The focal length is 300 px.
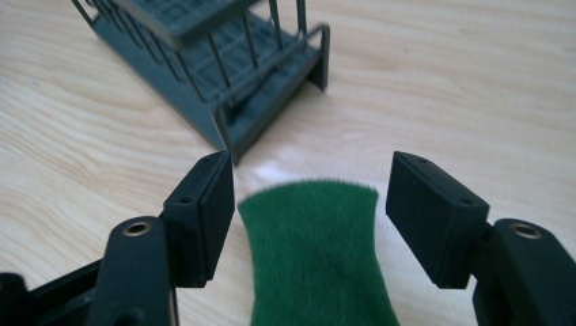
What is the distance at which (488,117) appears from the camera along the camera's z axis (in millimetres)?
200

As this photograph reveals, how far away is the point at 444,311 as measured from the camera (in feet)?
0.482

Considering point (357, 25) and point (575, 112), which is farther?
point (357, 25)

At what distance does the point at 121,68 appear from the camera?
26.7 centimetres

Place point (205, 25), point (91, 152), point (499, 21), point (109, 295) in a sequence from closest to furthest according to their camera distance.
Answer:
point (109, 295)
point (205, 25)
point (91, 152)
point (499, 21)

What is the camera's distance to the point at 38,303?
6.1cm

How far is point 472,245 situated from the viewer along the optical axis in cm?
7.4

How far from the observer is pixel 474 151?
0.189 m

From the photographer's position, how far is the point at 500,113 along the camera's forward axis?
0.201 metres

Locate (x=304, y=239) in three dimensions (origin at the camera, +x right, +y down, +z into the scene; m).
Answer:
(0.009, 0.037, 0.144)

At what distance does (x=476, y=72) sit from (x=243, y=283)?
222 mm

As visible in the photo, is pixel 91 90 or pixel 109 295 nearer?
pixel 109 295

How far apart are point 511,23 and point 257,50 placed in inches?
8.46

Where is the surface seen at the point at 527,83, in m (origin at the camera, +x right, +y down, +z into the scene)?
(0.174, -0.058, 0.211)

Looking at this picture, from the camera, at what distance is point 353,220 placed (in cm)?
14.7

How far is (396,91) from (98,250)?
22.9 centimetres

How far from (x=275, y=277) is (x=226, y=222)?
0.185 ft

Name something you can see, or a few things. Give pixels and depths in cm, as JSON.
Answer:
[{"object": "sponge", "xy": [315, 258], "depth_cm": 13.9}]
